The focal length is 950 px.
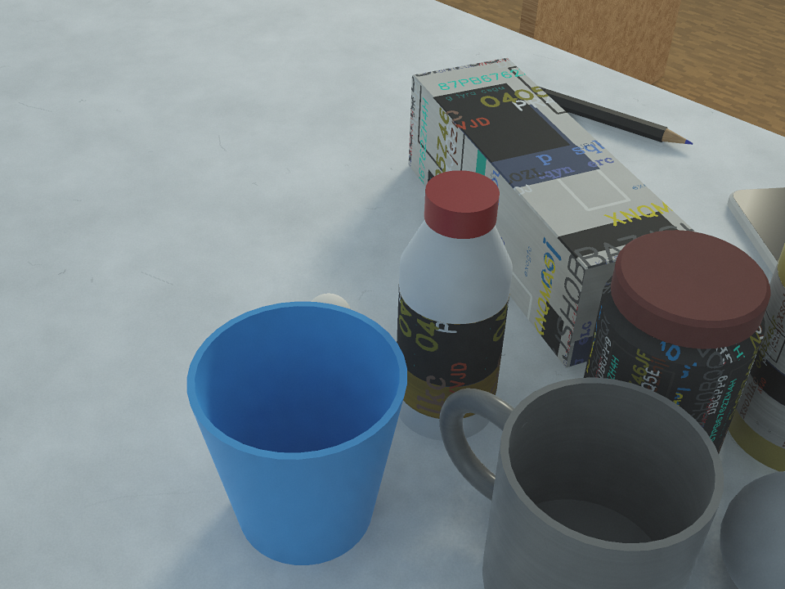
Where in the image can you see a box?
(541, 189)

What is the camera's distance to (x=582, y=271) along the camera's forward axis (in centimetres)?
44.5

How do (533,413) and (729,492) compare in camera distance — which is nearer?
(533,413)

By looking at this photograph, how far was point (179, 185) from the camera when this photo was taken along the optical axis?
1.974ft

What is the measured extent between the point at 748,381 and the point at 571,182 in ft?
0.44

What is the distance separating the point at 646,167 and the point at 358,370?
0.32 meters

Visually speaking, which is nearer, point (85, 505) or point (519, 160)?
point (85, 505)

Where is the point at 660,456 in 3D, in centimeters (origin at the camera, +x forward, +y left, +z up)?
(37.8, -10.6, -6.4)

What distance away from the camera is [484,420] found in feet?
1.47

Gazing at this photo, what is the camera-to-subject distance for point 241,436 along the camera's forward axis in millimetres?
406

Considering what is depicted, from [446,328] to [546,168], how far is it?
14.5 centimetres

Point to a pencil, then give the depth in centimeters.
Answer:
[616,119], 66.1 centimeters

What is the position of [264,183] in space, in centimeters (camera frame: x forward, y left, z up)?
(60.5, 8.2, 7.1)

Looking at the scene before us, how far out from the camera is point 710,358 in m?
0.37

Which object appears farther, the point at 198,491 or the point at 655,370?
the point at 198,491

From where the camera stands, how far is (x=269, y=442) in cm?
42.2

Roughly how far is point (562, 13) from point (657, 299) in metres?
1.54

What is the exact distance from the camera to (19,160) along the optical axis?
619 mm

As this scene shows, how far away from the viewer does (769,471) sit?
1.435 ft
